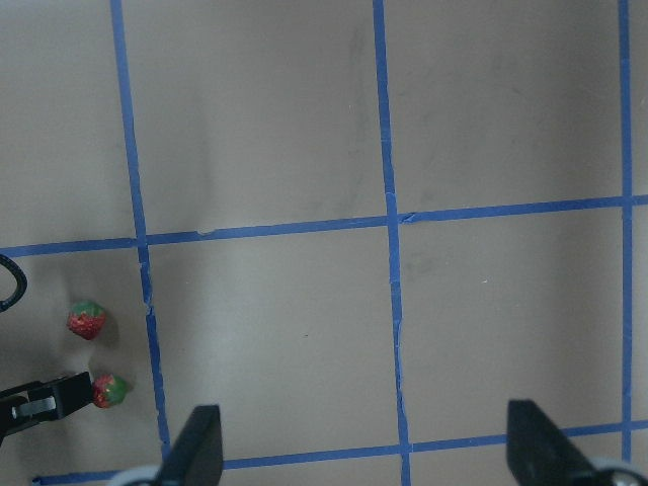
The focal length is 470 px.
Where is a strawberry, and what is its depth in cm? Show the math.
Pixel: (86, 319)
Endpoints: (78, 334), (94, 302)
Span in the image = √((94 − 78)² + (334 − 302)²) = 36 px
Real span ≈ 3.1 cm
Distance from the camera = focal length × real span / span in the image = 470 × 3.1 / 36 = 40.5 cm
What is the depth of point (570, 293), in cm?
47.3
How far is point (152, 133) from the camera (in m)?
0.442
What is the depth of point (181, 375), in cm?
46.8
